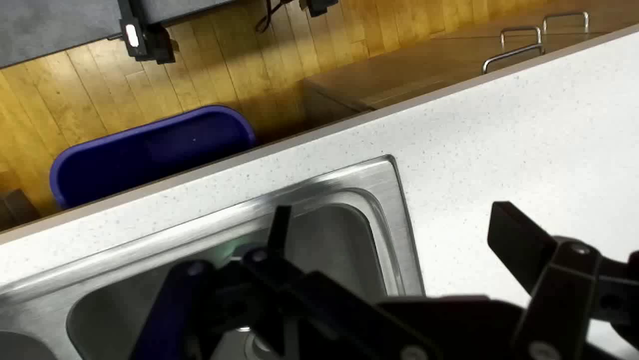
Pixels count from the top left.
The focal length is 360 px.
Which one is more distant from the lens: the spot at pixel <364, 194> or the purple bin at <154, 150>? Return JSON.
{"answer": "purple bin at <154, 150>"}
